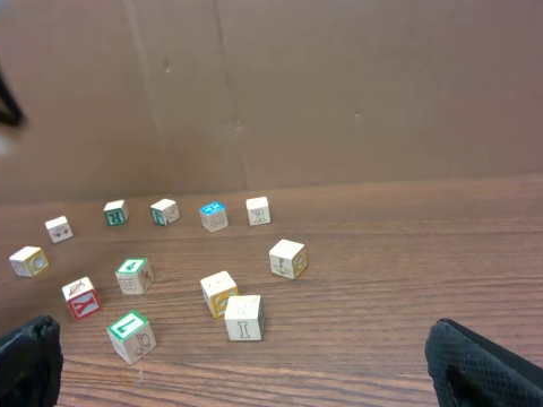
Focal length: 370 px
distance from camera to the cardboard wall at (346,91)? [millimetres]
562 mm
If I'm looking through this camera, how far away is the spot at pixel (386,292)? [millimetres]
374 mm
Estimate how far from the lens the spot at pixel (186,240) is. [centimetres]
52.1 cm
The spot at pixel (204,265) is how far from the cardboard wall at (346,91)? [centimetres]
33.4 cm
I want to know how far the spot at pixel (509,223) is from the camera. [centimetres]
45.7 cm
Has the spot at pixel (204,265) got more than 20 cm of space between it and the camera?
yes
